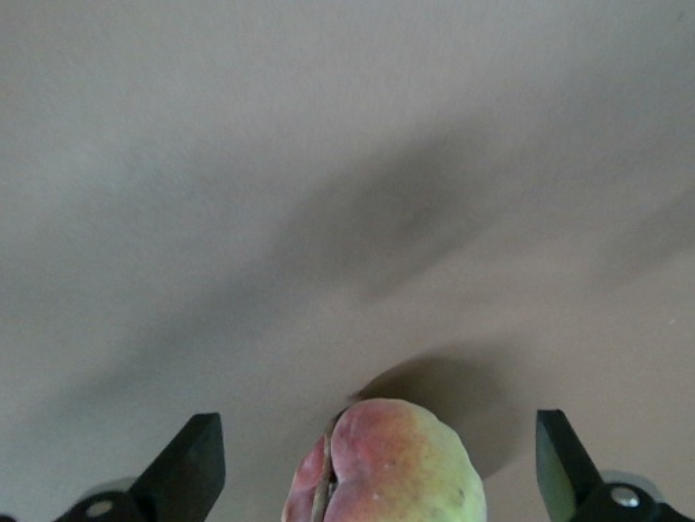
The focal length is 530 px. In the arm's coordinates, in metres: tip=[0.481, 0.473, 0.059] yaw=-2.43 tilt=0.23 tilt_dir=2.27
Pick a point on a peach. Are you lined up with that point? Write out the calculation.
Peach: at (389, 485)
Where the gripper would land: (387, 325)
Error right in the picture ≈ 0.002 m
Error up in the picture ≈ -0.030 m
Picture right, in the arm's axes = (cos(yaw), sin(yaw)) = (cos(-2.43), sin(-2.43)) = (-0.757, -0.653)
Picture up, in the arm's axes = (-sin(yaw), cos(yaw)) = (0.653, -0.757)
Move = error right · picture right + error up · picture up = 0.002 · (-0.757, -0.653) + (-0.030) · (0.653, -0.757) = (-0.021, 0.021) m
Target = tip + move = (0.481, 0.473) + (-0.021, 0.021) = (0.460, 0.494) m
Length of the move = √((-0.021)² + 0.021²) = 0.030 m
Lined up (within 0.02 m)? 0.030 ≥ 0.02, so no
